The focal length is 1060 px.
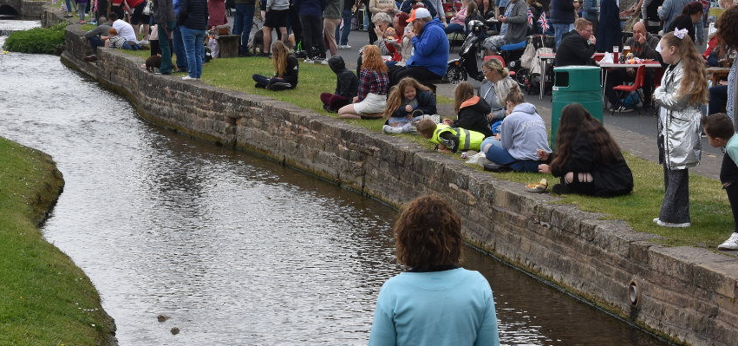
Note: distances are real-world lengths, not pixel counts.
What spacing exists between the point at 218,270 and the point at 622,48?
34.5 feet

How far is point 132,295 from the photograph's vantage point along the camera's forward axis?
29.1 feet

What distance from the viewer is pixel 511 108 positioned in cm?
1116

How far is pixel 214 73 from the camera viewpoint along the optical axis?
64.5 ft

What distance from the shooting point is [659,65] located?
1536 centimetres

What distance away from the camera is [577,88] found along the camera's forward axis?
36.3 ft

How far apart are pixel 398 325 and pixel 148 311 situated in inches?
200

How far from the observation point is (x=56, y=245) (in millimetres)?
10402

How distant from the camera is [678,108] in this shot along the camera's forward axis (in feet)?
26.4

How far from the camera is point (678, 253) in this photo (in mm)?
7395

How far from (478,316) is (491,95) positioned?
30.4 ft

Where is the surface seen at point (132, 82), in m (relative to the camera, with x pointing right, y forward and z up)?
(-4.77, 21.52, 1.82)

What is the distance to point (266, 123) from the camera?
15.6m

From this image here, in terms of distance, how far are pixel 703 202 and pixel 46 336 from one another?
5.57 metres

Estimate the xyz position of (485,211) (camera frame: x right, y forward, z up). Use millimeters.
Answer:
(1130, 10267, -371)

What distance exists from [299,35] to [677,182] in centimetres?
1498

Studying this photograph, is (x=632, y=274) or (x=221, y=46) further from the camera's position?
(x=221, y=46)

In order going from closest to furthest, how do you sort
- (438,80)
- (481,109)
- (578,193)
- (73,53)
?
1. (578,193)
2. (481,109)
3. (438,80)
4. (73,53)

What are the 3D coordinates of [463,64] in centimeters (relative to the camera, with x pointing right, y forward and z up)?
(165, 1846, 189)

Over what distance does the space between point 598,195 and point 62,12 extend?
36.0 metres

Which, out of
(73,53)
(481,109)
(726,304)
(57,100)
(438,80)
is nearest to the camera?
(726,304)

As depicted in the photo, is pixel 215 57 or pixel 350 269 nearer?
pixel 350 269

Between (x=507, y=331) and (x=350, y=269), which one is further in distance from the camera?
(x=350, y=269)
